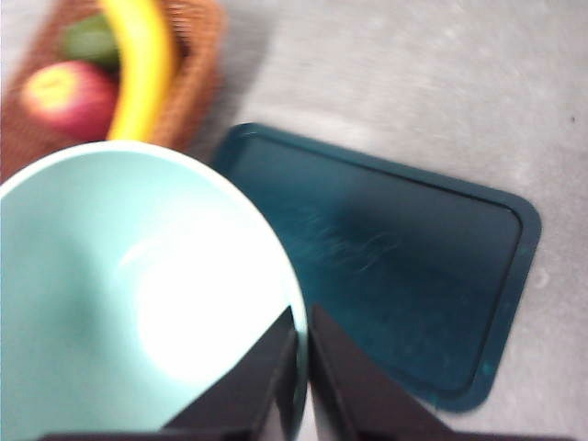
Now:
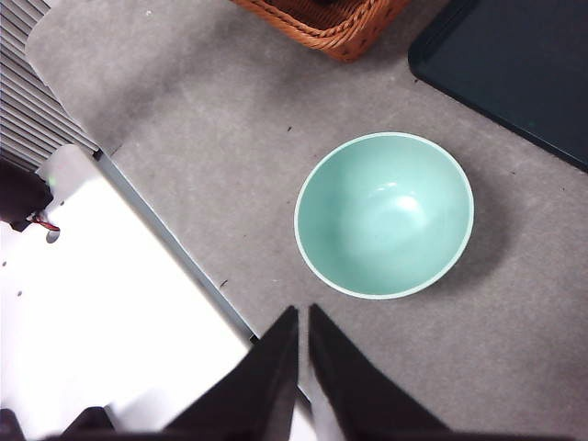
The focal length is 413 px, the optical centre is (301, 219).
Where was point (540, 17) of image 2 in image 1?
[275, 207]
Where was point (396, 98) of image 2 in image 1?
hidden
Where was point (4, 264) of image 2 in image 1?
out of view
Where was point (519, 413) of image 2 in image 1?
out of view
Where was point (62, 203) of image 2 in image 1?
out of view
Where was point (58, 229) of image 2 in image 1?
out of view
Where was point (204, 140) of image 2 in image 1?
out of view
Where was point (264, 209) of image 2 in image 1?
out of view
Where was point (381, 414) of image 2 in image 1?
on the gripper
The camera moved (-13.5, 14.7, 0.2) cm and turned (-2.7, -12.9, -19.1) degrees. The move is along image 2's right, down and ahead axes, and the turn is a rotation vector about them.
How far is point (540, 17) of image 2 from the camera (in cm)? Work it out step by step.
Same point in image 1: (275, 207)
Lens distortion: small
With the camera's turn undone = (275, 207) rotated by (2.7, 12.9, 19.1) degrees = (376, 195)
Parallax in y = 195 − 17 = 178 px
Pixels from centre = 195 − 219 = -24 px
Depth = (focal length × move down − pixels from centre × move ahead) ÷ parallax = (413 × 14.7 − (-24) × 0.2) ÷ 178 = (6071.1 − (-4.8)) ÷ 178 = 6075.9 ÷ 178 = 34.1 cm
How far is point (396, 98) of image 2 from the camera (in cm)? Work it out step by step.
Same point in image 1: hidden, so can't triangulate
Depth ≈ 36.9 cm
